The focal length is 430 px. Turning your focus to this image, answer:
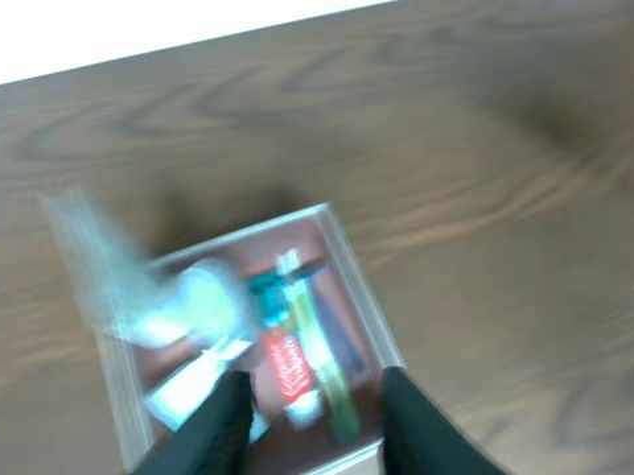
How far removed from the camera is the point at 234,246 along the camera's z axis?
36.5cm

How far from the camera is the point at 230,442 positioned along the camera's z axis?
7.3 cm

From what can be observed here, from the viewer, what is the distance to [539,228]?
482 mm

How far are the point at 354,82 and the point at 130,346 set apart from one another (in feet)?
1.309

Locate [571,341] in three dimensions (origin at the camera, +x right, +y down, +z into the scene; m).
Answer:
(0.257, 0.105, 0.437)

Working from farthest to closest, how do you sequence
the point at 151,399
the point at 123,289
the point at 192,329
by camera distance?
the point at 151,399
the point at 192,329
the point at 123,289

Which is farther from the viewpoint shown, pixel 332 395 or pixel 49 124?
pixel 49 124

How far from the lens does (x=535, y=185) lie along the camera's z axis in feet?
1.650

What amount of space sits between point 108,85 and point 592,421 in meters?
0.635

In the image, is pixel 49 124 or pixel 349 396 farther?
pixel 49 124

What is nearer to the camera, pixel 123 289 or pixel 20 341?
pixel 123 289

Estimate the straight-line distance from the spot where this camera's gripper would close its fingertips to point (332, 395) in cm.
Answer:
31.7

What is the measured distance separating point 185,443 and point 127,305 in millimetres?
198

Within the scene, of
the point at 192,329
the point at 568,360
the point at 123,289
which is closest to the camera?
the point at 123,289

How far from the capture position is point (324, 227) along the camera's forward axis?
38.0cm

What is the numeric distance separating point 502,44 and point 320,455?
0.556m

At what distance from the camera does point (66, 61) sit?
19.78 inches

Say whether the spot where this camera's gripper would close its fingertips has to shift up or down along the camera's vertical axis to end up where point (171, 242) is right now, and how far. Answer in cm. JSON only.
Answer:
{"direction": "up", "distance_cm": 2.9}

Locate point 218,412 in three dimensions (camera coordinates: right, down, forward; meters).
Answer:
(-0.017, 0.030, 0.072)

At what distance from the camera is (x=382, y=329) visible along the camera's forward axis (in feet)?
1.386

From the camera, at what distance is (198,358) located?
1.259ft

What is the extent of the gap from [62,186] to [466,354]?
1.503 ft

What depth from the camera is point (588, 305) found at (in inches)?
17.83

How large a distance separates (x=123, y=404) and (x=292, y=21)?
498 millimetres

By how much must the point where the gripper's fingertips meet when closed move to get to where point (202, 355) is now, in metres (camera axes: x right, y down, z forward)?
(-0.100, 0.073, 0.289)

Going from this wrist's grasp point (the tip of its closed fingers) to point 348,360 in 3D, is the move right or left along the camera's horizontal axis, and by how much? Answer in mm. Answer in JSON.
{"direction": "right", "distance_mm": 33}

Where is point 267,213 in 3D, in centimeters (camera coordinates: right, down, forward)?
(-5.4, -2.6, 46.4)
